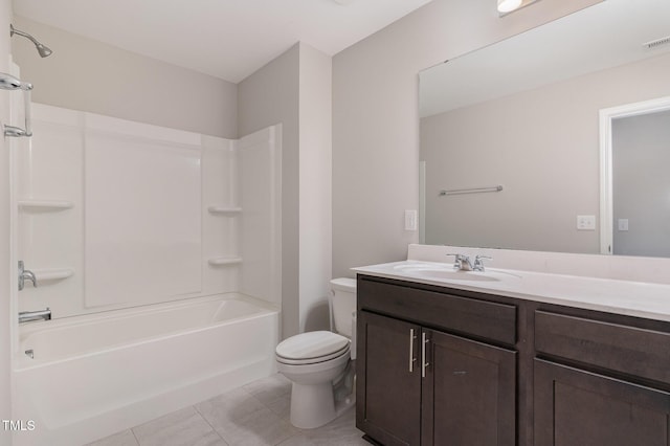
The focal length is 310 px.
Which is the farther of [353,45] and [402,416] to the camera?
[353,45]

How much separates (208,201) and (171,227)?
40cm

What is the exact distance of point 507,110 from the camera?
1693 millimetres

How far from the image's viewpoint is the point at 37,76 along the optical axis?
215 centimetres

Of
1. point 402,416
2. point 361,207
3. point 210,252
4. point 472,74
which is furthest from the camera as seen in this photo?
point 210,252

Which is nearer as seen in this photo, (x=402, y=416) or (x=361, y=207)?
(x=402, y=416)

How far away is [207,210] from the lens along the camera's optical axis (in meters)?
2.88

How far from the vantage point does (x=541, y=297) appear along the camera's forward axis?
3.39 feet

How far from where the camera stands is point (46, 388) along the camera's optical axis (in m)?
1.56

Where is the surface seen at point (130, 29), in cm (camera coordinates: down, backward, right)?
(-139, -224, -147)

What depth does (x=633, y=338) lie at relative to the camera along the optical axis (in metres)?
0.88

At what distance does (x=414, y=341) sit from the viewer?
4.45ft

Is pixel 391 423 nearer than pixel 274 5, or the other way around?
pixel 391 423

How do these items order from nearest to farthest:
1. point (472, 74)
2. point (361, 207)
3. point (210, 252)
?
1. point (472, 74)
2. point (361, 207)
3. point (210, 252)

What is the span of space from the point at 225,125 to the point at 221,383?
2.30 metres

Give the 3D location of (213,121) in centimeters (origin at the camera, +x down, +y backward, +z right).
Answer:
(-97, -301, -118)

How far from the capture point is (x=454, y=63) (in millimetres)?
1853

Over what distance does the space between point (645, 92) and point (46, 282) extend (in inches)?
136

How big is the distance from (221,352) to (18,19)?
2608mm

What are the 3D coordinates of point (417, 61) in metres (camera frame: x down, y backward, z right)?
(-1.04, -2.00, 0.53)

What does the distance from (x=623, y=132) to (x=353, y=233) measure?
1.60 metres

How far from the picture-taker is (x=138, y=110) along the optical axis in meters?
2.58

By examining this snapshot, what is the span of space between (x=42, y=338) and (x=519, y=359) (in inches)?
106
